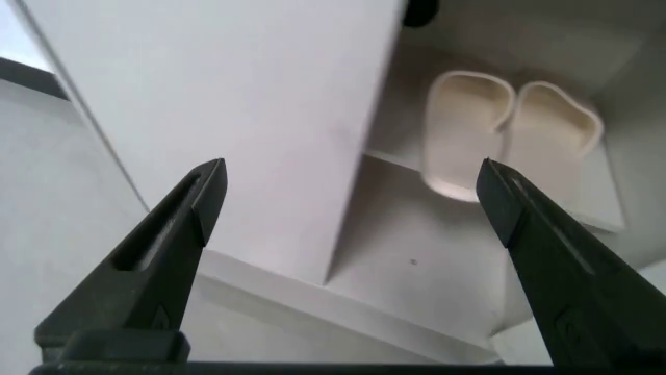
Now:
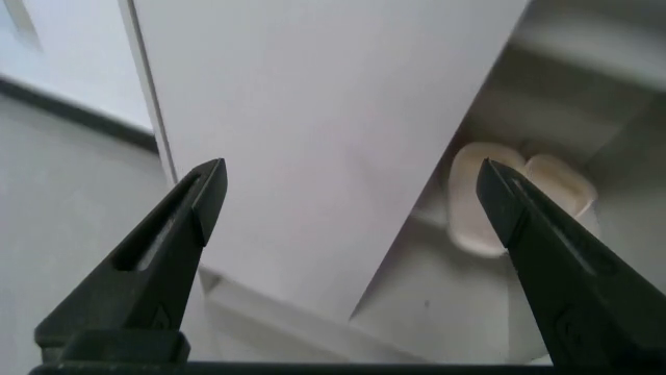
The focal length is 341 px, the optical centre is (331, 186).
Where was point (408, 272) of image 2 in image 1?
[393, 230]
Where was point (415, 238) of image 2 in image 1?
[401, 193]
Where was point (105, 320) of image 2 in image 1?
on the gripper
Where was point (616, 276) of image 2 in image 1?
on the gripper
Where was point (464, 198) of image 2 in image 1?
[443, 138]
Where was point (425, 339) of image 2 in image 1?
[410, 300]
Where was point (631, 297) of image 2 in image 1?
on the gripper
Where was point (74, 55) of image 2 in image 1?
out of view
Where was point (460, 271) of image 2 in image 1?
[451, 226]
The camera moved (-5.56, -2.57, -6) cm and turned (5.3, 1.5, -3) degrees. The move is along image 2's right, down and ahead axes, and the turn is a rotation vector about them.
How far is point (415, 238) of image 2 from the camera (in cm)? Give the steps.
Match in image 1: (401, 193)
Lens distortion: small
Corrected for the turn = (401, 193) rotated by (-5.3, -1.5, 3) degrees = (391, 228)
Shift in x = 391 − 415 = -24 px
Pixels from centre = 391 − 331 = 60 px
Depth = (focal length × move right − pixels from centre × move ahead) / shift = (341 × (-5.56) − 60 × (-6)) / (-24) = (-1895.96 − (-360)) / (-24) = -1535.96 / (-24) = 64.0 cm
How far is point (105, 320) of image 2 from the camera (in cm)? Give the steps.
Match in image 1: it moves with the camera, so can't triangulate
Depth ≈ 6.2 cm
